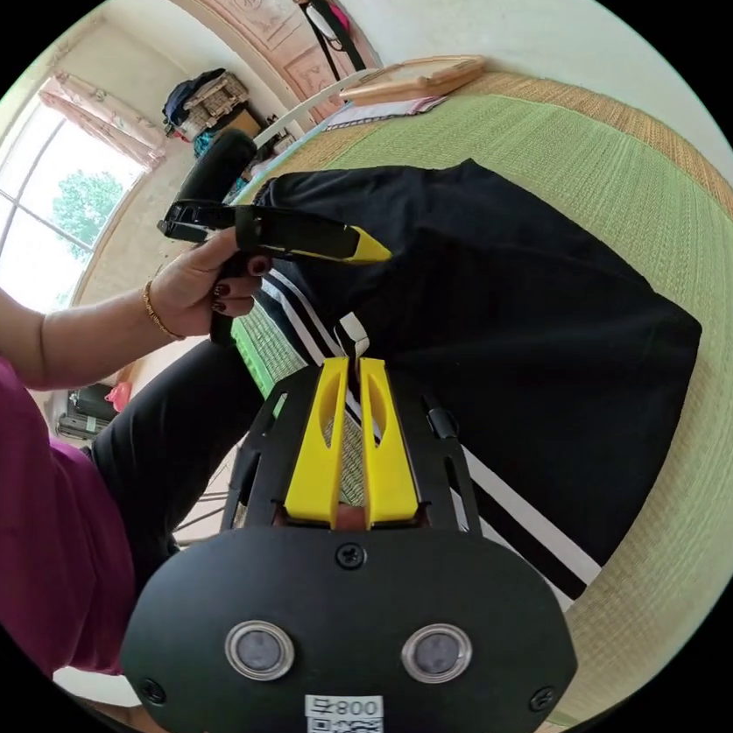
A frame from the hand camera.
**Question:** The spot at pixel x=497, y=299 or the spot at pixel x=489, y=454, farther from camera?
**Answer:** The spot at pixel x=497, y=299 is further.

**Question:** What's the z-distance of the spot at pixel x=455, y=327 from the camera? Round it.
**Answer:** Looks like 21 cm.

**Question:** From the camera's point of view, is the spot at pixel x=457, y=305 or the spot at pixel x=154, y=207 farther away?
**Answer:** the spot at pixel x=154, y=207

